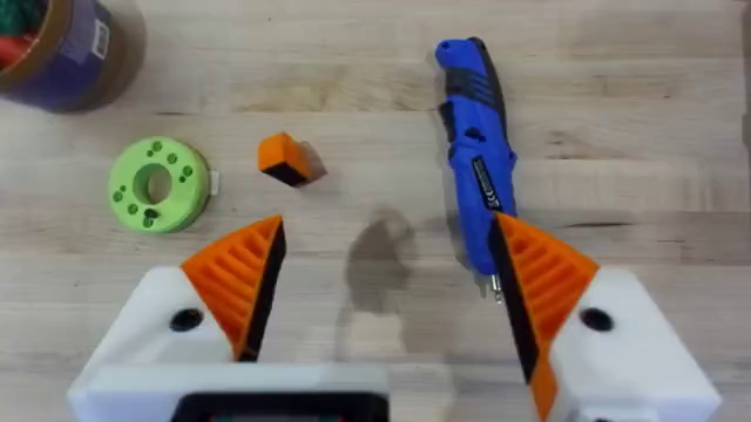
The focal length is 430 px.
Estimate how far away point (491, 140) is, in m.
0.35
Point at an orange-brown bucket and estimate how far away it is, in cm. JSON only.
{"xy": [59, 47], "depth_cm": 34.2}
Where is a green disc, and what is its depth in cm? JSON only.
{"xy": [157, 185], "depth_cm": 40.5}
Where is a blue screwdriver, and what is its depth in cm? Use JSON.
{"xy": [477, 164], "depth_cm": 34.7}
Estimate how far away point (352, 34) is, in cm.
41.2
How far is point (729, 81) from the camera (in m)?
0.38
